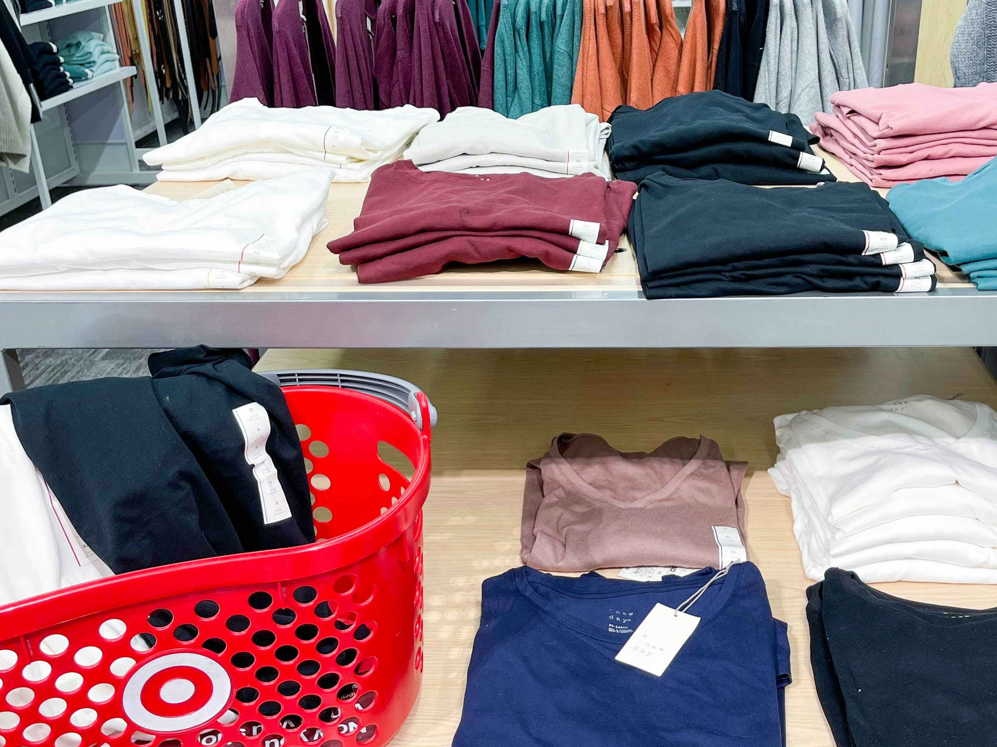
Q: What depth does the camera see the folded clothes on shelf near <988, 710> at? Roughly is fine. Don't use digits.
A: Forty inches.
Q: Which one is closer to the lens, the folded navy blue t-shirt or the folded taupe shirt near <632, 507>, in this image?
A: The folded navy blue t-shirt.
